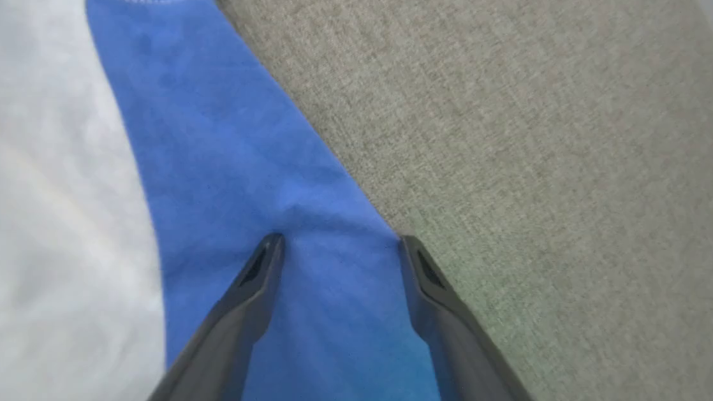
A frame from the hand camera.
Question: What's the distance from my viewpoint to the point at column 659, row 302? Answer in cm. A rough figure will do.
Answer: 11 centimeters.

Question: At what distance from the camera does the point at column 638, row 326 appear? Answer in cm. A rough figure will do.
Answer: 11 centimeters.

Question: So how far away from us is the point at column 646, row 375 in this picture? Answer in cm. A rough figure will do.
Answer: 11 centimeters.

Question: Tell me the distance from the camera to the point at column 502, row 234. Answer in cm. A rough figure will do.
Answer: 10 centimeters.

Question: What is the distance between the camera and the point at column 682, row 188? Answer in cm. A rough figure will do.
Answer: 12 centimeters.

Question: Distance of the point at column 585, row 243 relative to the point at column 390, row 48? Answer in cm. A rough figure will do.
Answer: 9 centimeters.

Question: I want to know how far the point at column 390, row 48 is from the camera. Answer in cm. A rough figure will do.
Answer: 10 centimeters.

